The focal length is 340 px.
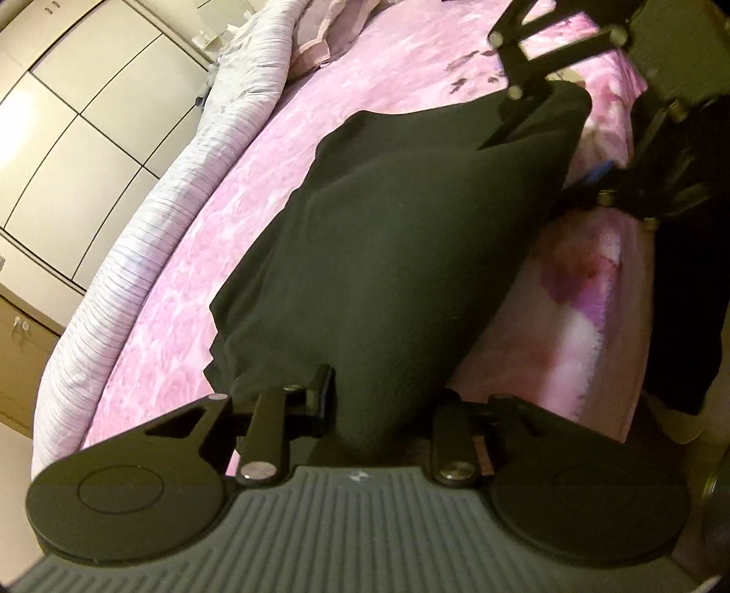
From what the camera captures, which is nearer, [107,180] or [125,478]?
[125,478]

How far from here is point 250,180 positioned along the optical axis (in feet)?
1.960

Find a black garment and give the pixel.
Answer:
[388,227]

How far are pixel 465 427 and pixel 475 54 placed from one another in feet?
1.390

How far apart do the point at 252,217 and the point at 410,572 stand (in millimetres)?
484

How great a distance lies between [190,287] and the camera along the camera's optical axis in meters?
0.496

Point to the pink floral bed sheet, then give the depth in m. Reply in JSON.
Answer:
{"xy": [195, 273], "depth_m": 0.515}

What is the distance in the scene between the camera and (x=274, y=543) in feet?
0.131

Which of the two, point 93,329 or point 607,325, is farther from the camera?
point 93,329

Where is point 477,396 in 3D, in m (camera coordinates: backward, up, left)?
(-0.141, -0.048, -0.053)

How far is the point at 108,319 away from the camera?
628 millimetres

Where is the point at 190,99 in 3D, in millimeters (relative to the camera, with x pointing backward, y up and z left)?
(-1565, 1103, 979)

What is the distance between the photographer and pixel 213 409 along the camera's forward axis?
0.085 metres

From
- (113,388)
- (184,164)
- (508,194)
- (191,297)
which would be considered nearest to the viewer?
(508,194)

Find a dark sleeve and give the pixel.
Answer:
(684, 319)

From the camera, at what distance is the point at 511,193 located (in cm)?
11.3

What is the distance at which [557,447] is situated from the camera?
2.29 inches

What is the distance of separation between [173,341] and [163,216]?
41.2 cm

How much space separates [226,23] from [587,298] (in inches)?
83.04

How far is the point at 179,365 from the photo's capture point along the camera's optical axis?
0.376 m
